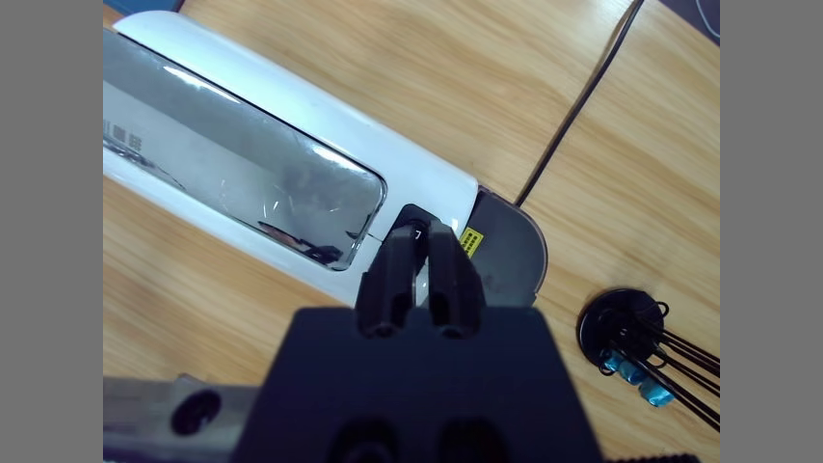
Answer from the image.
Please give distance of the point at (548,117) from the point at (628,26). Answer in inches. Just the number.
5.3

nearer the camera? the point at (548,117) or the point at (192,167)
point at (192,167)

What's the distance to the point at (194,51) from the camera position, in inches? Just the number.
5.1

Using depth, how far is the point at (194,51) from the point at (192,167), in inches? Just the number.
2.2

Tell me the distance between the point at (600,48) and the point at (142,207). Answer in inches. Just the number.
22.7

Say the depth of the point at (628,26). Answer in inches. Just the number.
12.5

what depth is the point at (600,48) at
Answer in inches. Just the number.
12.7

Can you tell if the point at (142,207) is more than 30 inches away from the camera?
No.

